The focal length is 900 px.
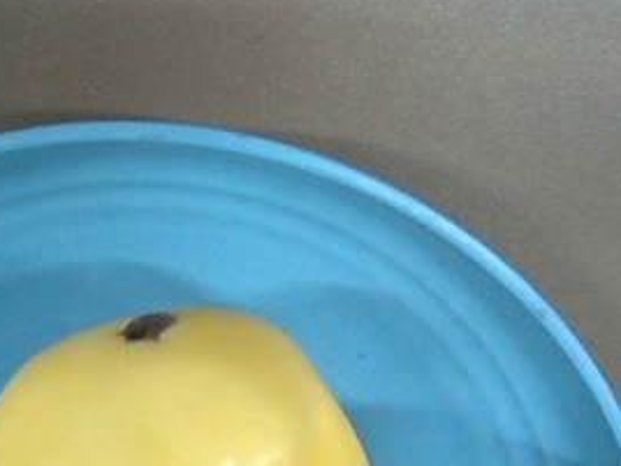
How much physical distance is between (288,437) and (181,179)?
48 millimetres

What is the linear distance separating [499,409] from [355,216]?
46 mm

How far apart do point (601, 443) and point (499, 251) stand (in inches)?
1.53

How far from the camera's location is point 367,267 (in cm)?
16.3

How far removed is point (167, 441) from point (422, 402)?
55mm

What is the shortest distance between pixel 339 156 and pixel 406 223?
0.064 feet

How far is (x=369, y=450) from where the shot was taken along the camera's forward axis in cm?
17.3

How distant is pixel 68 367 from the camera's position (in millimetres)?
144

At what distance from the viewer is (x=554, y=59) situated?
0.166 m

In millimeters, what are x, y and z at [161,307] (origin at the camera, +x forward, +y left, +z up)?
(164, 28, -14)

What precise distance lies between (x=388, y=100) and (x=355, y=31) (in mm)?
14

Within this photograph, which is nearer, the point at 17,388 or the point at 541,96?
the point at 17,388

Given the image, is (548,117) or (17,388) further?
(548,117)

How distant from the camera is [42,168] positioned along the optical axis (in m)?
0.152

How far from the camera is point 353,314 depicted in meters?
0.166

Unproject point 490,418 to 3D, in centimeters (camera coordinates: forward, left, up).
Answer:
(17.1, -3.3, -3.4)

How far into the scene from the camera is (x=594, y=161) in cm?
17.1

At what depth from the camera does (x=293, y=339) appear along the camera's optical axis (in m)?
0.167

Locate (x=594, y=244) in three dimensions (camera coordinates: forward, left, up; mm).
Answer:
(175, -53, -2)

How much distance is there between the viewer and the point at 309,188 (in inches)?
6.13
